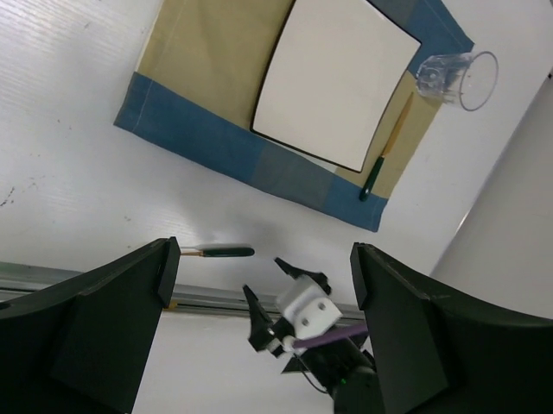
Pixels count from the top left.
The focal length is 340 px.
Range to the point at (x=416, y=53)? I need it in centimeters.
Approximately 51.7 centimeters.
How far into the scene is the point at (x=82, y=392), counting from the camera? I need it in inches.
Approximately 3.3 inches.
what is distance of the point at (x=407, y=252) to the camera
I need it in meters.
Approximately 0.737 meters.
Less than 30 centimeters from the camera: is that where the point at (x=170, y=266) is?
Yes.
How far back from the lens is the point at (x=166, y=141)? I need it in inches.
Approximately 15.7 inches.
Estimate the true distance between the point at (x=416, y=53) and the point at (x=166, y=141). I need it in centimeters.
Approximately 39.8 centimeters.
